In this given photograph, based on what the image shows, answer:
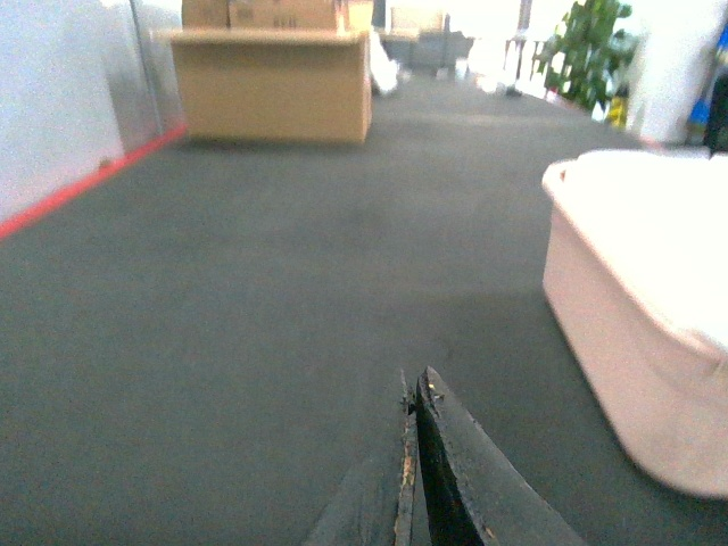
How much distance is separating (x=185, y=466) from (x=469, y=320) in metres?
0.31

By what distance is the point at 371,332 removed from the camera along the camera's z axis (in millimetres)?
481

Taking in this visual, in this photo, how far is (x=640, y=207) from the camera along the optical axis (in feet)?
1.18

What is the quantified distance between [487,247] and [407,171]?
1.205 feet

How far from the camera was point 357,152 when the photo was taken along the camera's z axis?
109.0 centimetres

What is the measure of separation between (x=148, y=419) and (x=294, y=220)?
0.43 meters

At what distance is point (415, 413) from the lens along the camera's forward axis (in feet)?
0.28

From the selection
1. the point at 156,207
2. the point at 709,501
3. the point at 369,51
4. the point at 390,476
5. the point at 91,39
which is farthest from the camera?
the point at 369,51

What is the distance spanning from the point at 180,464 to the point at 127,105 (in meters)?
1.02

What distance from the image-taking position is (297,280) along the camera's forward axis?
57.5 cm

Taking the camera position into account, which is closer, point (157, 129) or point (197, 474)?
point (197, 474)

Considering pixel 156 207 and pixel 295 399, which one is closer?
pixel 295 399

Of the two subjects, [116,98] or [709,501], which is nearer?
[709,501]

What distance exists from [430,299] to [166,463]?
317 mm

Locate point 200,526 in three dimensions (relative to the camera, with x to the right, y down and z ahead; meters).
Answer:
(-0.113, 0.160, 0.302)

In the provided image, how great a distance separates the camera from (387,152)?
109.5 centimetres

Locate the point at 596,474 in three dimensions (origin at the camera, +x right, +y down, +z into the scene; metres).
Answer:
(0.165, 0.141, 0.336)

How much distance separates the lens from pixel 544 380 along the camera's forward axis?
1.378 feet

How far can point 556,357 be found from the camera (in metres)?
0.45

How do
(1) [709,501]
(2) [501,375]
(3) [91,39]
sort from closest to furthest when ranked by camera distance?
(1) [709,501] < (2) [501,375] < (3) [91,39]

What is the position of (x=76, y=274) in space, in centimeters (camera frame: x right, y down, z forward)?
(-37.4, -1.1, 58.2)

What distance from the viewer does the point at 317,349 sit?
0.46 meters

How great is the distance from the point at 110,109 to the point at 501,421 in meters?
1.06
